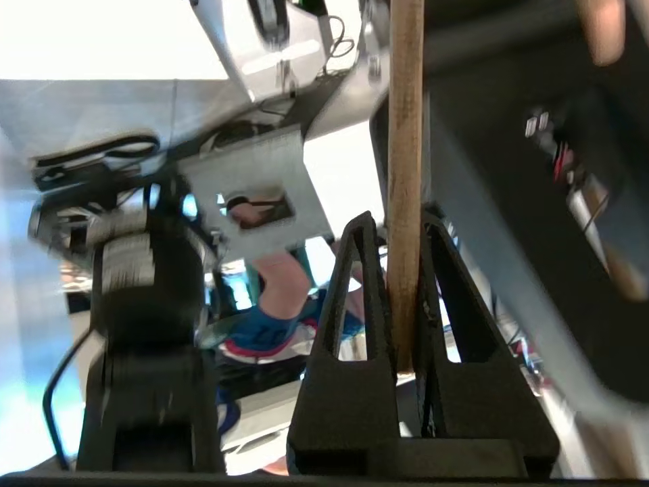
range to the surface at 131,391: 12.4 in.
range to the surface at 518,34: 11.9 in.
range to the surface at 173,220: 13.8 in.
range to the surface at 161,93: 41.4 in.
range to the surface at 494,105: 11.3 in.
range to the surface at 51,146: 44.0 in.
